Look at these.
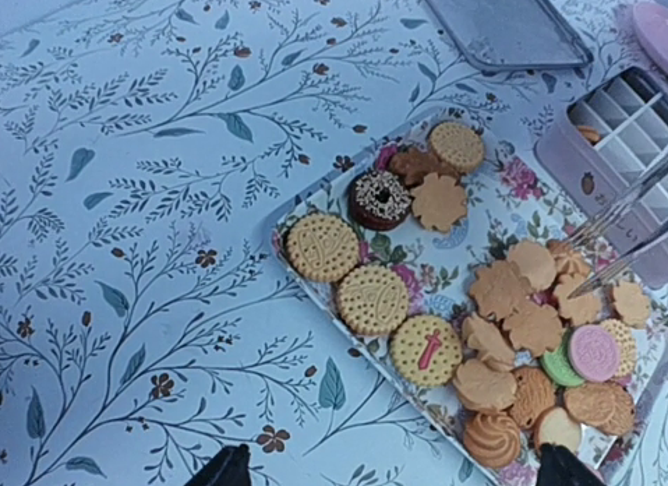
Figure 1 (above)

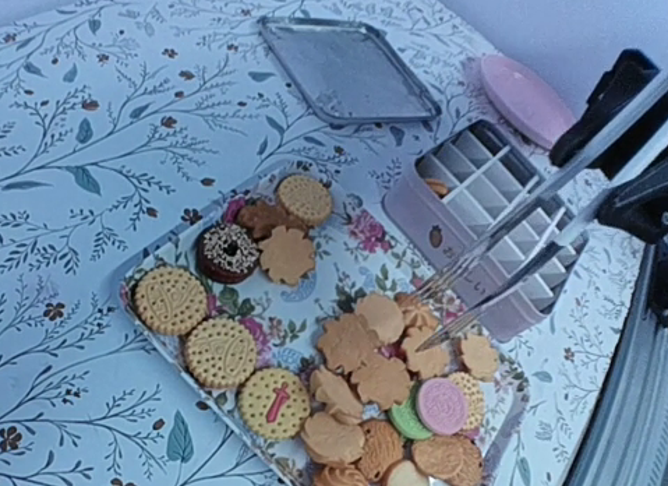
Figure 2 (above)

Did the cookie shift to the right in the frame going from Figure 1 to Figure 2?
no
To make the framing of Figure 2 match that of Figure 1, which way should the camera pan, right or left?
left
